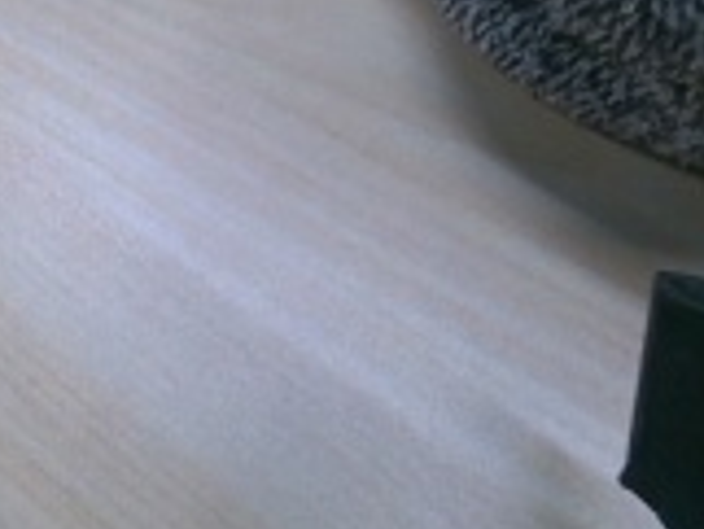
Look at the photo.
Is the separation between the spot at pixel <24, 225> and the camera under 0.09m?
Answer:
No.
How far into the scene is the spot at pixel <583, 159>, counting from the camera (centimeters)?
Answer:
15.2cm.
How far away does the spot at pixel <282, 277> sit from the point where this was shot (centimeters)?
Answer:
14.4cm.
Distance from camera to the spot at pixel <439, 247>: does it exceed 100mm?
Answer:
Yes.
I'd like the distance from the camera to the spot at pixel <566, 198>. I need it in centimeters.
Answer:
14.9cm.
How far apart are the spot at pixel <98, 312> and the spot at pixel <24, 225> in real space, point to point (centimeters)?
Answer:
2.1cm.
